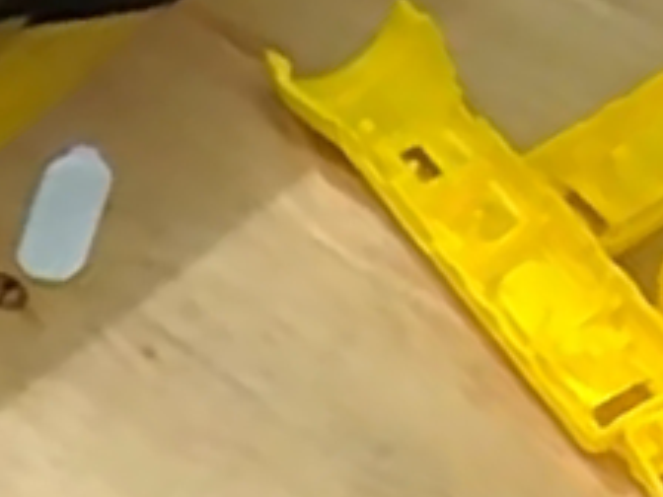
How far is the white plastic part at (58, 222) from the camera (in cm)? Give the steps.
Opposite edges: (86, 144), (41, 282)
Physical span: about 4.3 cm
Span in the image = sqrt((86 - 41)^2 + (282 - 144)^2) = 145 px
Focal length: about 1750 px
Distance = focal length * physical span / span in the image = 1750 * 4.3 / 145 = 51.9 cm
